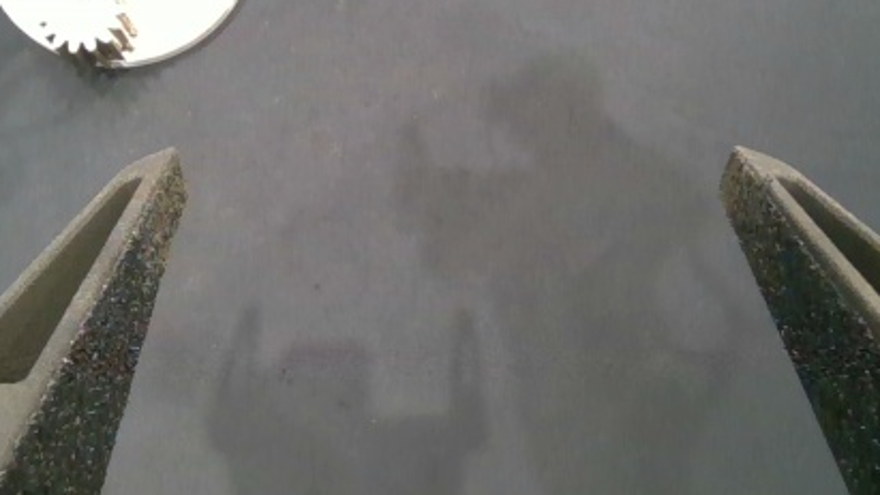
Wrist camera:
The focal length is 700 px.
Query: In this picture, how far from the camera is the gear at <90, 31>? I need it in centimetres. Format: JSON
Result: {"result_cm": 34.5}
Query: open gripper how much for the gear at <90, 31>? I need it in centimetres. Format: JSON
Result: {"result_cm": 3.7}
